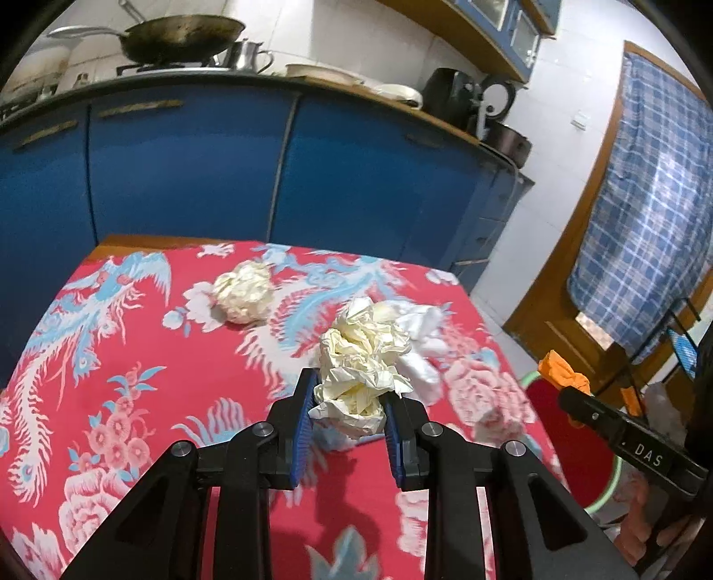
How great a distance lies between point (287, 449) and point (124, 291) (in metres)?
0.289

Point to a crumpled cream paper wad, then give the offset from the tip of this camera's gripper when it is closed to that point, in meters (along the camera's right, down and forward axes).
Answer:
(361, 362), offset (0.004, -0.013, -0.026)

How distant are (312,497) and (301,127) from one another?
1.846ft

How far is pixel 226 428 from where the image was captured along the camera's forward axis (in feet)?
0.559

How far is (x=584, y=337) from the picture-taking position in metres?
1.011

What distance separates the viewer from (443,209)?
33.99 inches

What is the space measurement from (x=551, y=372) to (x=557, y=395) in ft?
1.066

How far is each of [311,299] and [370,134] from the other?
1.483 feet

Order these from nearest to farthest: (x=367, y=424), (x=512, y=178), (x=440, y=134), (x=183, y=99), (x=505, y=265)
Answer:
(x=367, y=424), (x=183, y=99), (x=440, y=134), (x=512, y=178), (x=505, y=265)

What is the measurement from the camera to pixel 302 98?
40.5 centimetres

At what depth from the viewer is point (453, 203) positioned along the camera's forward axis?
87.5cm

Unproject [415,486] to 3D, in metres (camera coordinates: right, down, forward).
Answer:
(0.018, 0.051, 0.065)

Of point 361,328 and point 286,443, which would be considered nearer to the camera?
point 286,443

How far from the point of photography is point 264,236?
57.8 centimetres

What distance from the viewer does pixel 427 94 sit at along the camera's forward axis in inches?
32.67

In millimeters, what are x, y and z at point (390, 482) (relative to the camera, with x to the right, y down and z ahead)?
(28, 129, 170)

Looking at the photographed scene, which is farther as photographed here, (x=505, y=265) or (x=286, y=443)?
(x=505, y=265)

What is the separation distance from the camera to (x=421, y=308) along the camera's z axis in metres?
0.269

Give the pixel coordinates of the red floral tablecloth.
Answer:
(112, 357)
